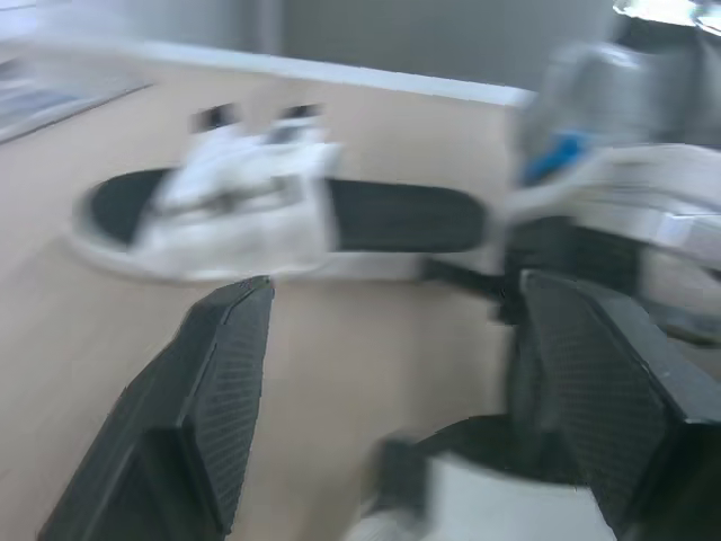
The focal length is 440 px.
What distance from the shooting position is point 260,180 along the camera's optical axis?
0.806ft

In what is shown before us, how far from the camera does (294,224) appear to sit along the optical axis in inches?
10.19

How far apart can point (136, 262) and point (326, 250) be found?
0.358 feet

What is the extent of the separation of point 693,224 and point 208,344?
134mm

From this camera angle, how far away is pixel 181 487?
0.060 m

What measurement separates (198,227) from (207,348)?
0.197 metres

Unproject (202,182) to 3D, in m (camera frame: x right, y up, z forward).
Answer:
(-0.087, 0.047, 0.242)

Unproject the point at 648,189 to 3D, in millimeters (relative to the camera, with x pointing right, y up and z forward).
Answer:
(85, 23, 131)

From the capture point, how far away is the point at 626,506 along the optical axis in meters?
0.067

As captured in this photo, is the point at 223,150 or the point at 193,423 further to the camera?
the point at 223,150

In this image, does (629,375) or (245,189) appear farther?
(245,189)

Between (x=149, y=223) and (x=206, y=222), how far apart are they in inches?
1.33

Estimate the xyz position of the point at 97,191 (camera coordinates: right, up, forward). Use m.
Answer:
(-0.171, 0.050, 0.286)

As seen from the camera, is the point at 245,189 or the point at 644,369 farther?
the point at 245,189

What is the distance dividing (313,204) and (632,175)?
6.48 inches

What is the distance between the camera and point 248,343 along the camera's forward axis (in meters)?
0.082

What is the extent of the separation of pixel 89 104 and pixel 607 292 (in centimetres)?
55.5

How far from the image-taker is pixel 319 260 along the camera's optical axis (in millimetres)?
275

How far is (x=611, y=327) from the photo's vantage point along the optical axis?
69 mm

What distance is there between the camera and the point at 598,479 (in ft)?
0.233

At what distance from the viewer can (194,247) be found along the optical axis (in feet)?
0.829
